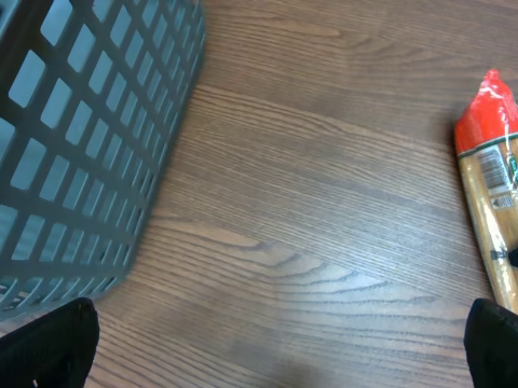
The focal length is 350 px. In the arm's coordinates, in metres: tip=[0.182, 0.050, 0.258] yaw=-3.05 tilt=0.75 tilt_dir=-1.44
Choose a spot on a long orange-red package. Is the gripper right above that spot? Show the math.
Long orange-red package: at (515, 195)
Going straight down, the gripper lands at: (285, 306)
Error right in the picture: about 0.213 m
Error up in the picture: about 0.099 m
Picture right, in the arm's axes = (cos(yaw), sin(yaw)) = (cos(-3.05), sin(-3.05)) = (-0.996, -0.091)
Picture up, in the arm's axes = (-sin(yaw), cos(yaw)) = (0.091, -0.996)
Move = error right * picture right + error up * picture up = 0.213 * (-0.996, -0.091) + 0.099 * (0.091, -0.996) = (-0.203, -0.118) m
New position = tip + move = (0.182, 0.050) + (-0.203, -0.118) = (-0.021, -0.068) m
Distance to move = sqrt((-0.203)^2 + (-0.118)^2) = 0.235 m
Lined up (within 0.02 m)? 0.235 >= 0.02, so no
